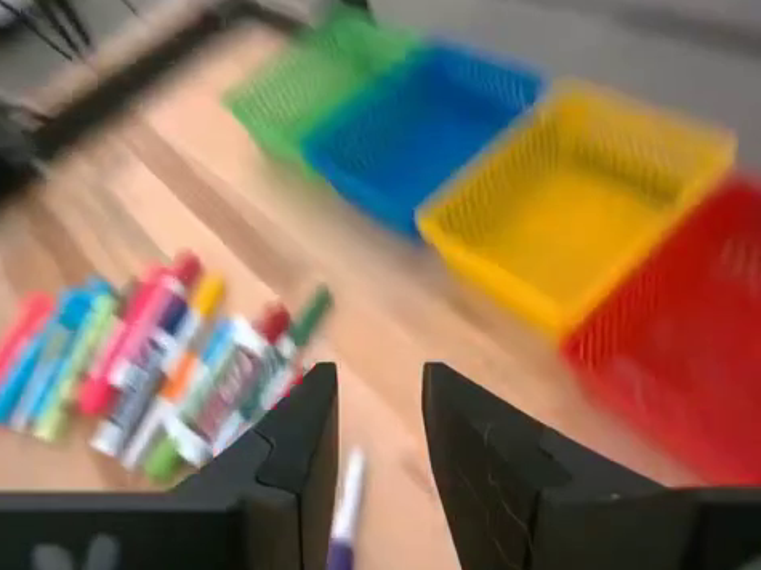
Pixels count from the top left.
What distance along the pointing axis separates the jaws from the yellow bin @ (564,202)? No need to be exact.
~11in
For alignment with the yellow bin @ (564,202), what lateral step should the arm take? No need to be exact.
6in right
